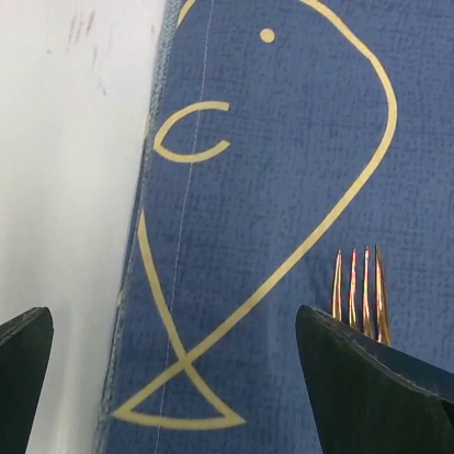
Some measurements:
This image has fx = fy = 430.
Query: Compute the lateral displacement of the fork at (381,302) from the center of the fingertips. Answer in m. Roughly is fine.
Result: right by 0.08
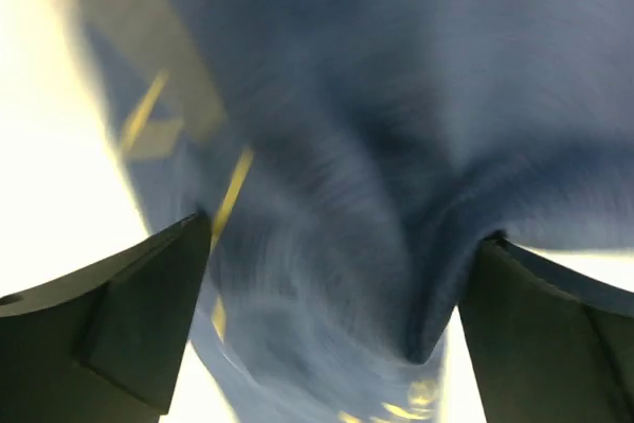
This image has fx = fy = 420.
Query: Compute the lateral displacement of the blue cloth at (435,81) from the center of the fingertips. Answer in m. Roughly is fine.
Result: right by 0.03
